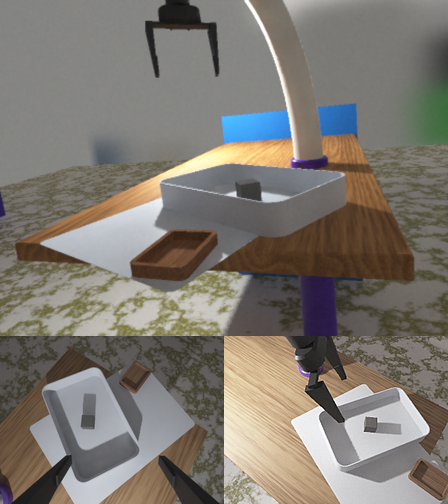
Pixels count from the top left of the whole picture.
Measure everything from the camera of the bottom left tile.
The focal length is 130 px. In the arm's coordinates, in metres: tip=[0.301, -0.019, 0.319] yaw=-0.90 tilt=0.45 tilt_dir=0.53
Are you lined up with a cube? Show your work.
Cube: at (88, 422)
Where the gripper would land: (109, 454)
Error right in the picture ≈ -0.062 m
Error up in the picture ≈ 0.088 m
Picture right, in the arm's axes = (cos(yaw), sin(yaw)) = (cos(-0.90), sin(-0.90)) = (0.622, -0.783)
Picture up, in the arm's axes = (-sin(yaw), cos(yaw)) = (0.783, 0.622)
Move = error right × picture right + error up × picture up = -0.062 × (0.622, -0.783) + 0.088 × (0.783, 0.622) = (0.030, 0.103) m
Goal = tip + move = (0.301, -0.019) + (0.030, 0.103) = (0.331, 0.084) m
Length of the move = √(0.030² + 0.103²) = 0.107 m
Lined up (within 0.02 m)? 0.107 ≥ 0.02, so no
